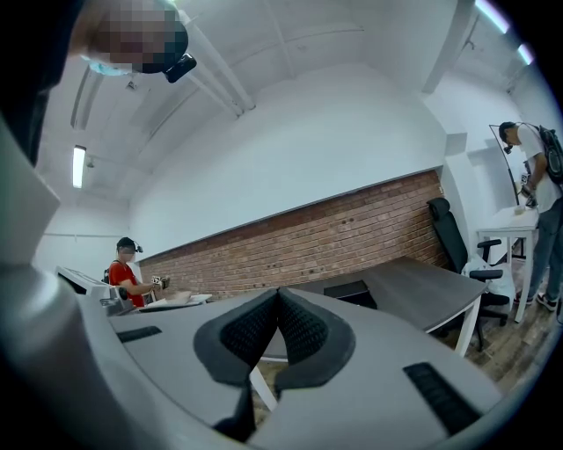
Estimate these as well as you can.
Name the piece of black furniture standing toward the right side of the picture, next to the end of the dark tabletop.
An office chair

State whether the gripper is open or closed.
Slightly open

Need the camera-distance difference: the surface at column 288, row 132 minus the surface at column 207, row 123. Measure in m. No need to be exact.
-0.4

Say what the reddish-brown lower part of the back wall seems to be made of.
It seems to be made of bricks.

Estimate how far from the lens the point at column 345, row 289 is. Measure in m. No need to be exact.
0.7

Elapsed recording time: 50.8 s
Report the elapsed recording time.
50.8 s

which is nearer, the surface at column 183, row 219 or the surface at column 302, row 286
surface at column 302, row 286

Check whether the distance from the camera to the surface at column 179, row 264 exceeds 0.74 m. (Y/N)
Y

